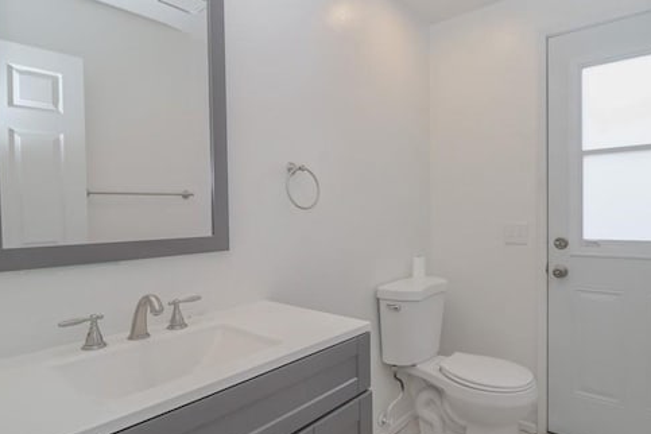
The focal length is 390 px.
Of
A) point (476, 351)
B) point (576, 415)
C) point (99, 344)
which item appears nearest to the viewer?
point (99, 344)

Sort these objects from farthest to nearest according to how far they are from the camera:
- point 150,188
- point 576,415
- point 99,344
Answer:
point 576,415
point 150,188
point 99,344

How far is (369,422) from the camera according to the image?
1153mm

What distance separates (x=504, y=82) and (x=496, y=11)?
41 centimetres

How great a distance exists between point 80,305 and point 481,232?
1.93 meters

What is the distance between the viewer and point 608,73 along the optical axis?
1.82 m

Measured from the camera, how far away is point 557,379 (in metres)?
1.94

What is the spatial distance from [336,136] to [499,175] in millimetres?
987

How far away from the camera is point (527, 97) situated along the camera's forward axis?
2.05m

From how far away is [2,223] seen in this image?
3.22 ft

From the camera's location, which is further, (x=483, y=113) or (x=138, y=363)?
(x=483, y=113)

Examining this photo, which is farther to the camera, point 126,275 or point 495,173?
point 495,173

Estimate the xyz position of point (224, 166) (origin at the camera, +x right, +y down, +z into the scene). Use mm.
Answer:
(-340, -170, 1378)

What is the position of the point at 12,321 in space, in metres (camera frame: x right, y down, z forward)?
(-0.74, 0.25, 0.99)

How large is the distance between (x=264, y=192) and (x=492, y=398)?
129 centimetres

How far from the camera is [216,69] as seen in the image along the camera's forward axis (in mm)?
1369

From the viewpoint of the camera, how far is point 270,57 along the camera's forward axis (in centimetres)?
156

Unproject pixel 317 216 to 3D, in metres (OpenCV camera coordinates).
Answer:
(-0.03, 0.00, 1.73)

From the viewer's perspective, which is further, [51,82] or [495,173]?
[495,173]

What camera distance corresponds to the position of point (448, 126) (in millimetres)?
2352

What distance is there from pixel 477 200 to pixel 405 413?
1.30 meters

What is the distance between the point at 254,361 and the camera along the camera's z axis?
892 millimetres

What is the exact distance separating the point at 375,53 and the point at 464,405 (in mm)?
1772
